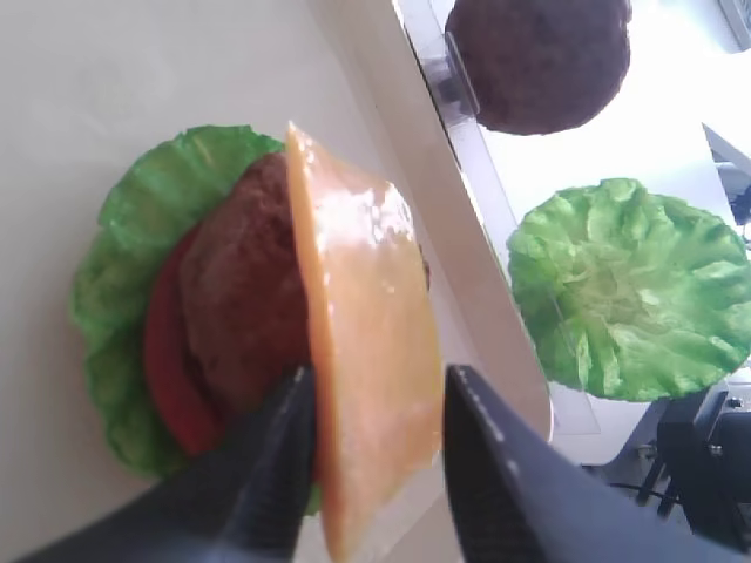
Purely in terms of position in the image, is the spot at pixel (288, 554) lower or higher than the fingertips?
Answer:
lower
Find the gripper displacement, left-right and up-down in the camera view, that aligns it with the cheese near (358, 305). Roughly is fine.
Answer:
left by 0 centimetres, up by 2 centimetres
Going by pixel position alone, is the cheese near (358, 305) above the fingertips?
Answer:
yes
